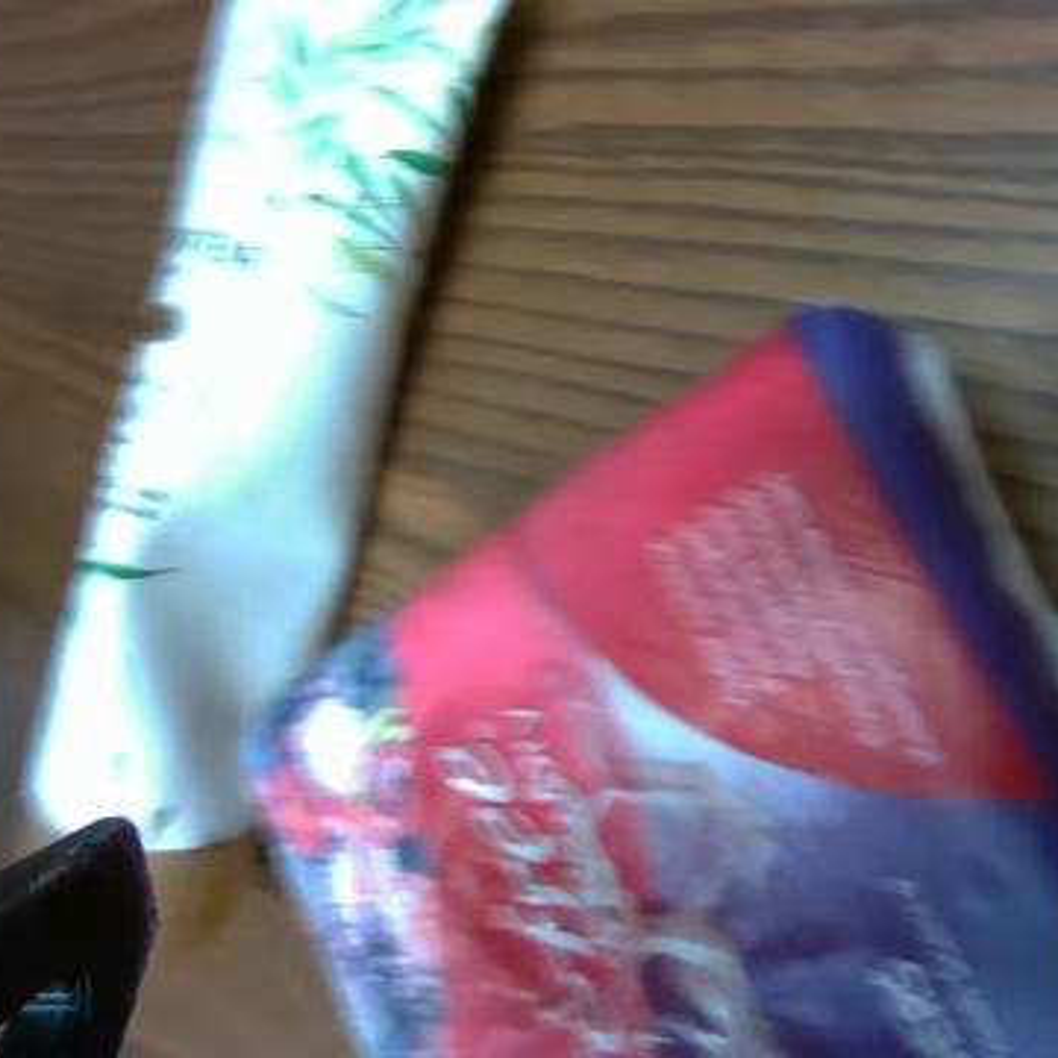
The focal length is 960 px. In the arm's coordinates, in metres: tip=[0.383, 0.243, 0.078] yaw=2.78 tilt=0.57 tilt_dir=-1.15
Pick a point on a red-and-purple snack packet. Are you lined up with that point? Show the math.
Red-and-purple snack packet: pixel (689, 789)
Going straight down, the gripper lands at: (680, 808)
Error right in the picture ~ 0.001 m
Error up in the picture ~ 0.003 m
Picture right, in the arm's axes = (cos(yaw), sin(yaw)) = (cos(2.78), sin(2.78)) = (-0.935, 0.354)
Picture up, in the arm's axes = (-sin(yaw), cos(yaw)) = (-0.354, -0.935)
Move = error right * picture right + error up * picture up = 0.001 * (-0.935, 0.354) + 0.003 * (-0.354, -0.935) = (-0.002, -0.002) m
New position = tip + move = (0.383, 0.243) + (-0.002, -0.002) = (0.381, 0.241) m
Distance to move = sqrt((-0.002)**2 + (-0.002)**2) = 0.003 m
Lined up (within 0.02 m)? 0.003 < 0.02, so yes
